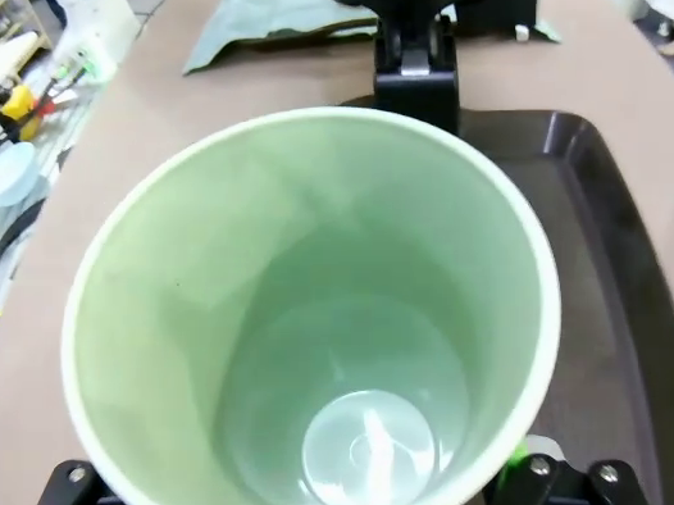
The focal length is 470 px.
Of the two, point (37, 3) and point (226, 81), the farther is point (37, 3).
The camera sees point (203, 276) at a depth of 12.5 cm.
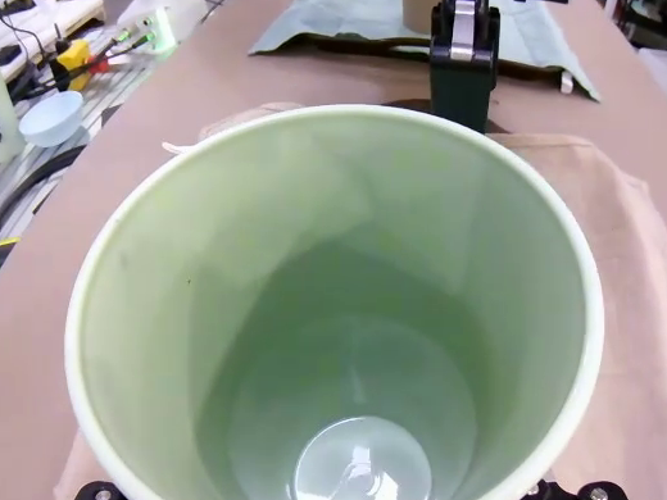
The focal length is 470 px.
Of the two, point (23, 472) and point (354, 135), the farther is point (23, 472).
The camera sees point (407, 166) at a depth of 11.1 cm.
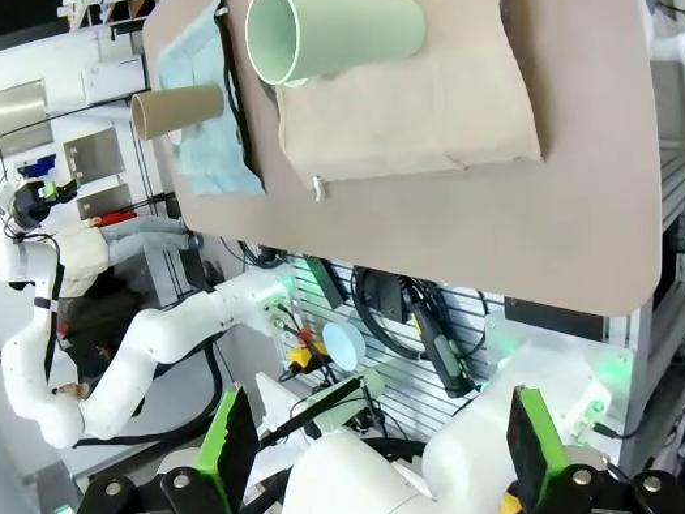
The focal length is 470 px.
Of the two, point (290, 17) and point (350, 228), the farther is point (350, 228).
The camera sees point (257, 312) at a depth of 117.8 cm.
